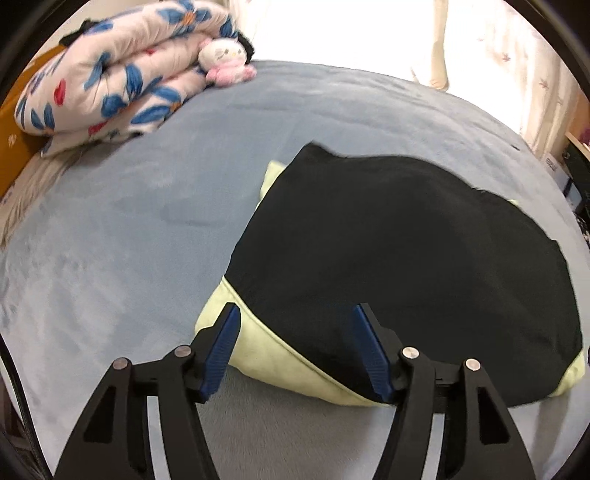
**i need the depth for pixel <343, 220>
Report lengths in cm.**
16.7

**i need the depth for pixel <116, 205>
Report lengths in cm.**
22.9

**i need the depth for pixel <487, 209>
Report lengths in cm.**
19.4

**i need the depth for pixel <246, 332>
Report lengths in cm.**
12.5

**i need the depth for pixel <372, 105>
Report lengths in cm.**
41.4

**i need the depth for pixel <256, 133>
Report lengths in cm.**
32.6

